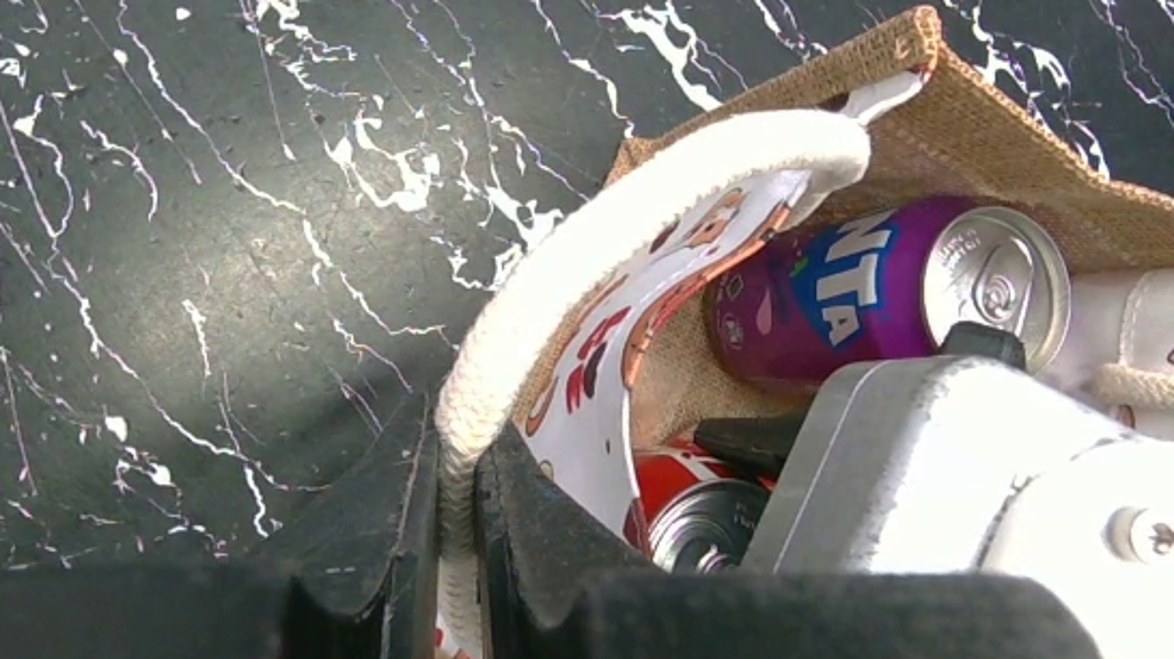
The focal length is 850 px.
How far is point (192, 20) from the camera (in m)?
0.300
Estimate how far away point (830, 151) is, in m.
0.135
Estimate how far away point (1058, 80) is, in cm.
41.5
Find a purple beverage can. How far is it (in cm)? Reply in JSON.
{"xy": [869, 287], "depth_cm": 25.3}
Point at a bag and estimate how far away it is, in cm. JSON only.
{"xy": [593, 339], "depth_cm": 21.4}
